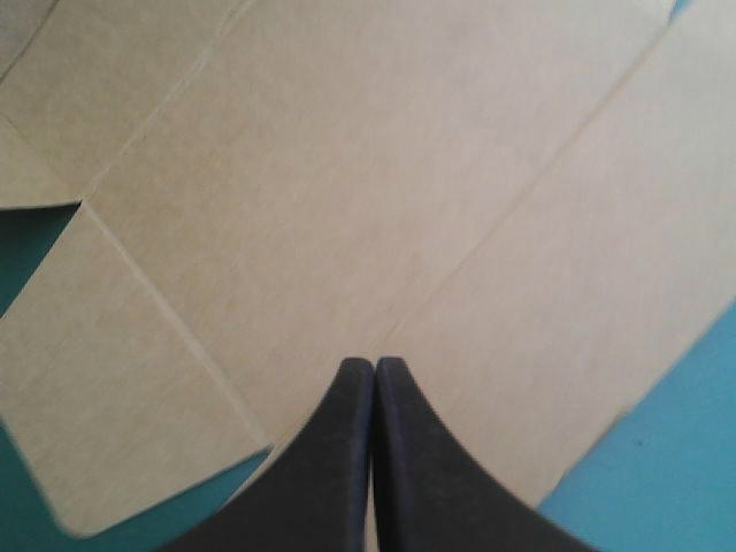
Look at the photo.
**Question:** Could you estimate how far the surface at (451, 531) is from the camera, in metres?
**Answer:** 0.063 metres.

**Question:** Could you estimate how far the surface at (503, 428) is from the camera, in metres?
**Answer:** 0.271 metres.

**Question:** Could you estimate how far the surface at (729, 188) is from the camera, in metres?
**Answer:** 0.298 metres.

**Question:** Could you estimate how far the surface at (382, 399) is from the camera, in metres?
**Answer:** 0.099 metres.

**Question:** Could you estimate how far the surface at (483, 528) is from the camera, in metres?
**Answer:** 0.064 metres.

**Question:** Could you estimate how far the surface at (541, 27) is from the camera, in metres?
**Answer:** 0.340 metres.

